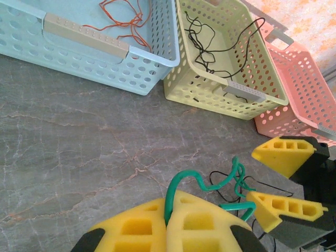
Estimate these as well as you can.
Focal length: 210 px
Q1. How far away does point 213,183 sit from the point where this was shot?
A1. It's 11.8 in away.

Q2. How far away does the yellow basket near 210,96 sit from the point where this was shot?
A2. It's 12.7 in away.

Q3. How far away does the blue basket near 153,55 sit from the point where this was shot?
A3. It's 9.1 in away.

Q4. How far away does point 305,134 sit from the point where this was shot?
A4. It's 15.5 in away.

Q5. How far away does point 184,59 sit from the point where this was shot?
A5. It's 10.8 in away.

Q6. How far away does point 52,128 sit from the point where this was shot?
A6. It's 8.8 in away.

